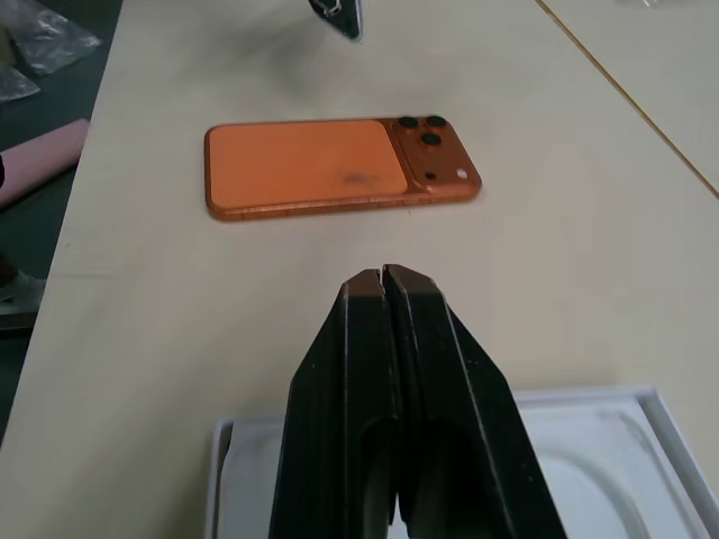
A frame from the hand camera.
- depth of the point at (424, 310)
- 7.2 centimetres
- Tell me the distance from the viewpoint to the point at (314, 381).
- 6.5 centimetres
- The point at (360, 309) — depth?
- 7.3 centimetres
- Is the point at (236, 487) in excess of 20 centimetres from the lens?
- no
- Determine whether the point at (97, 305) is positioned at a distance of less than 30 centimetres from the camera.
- yes
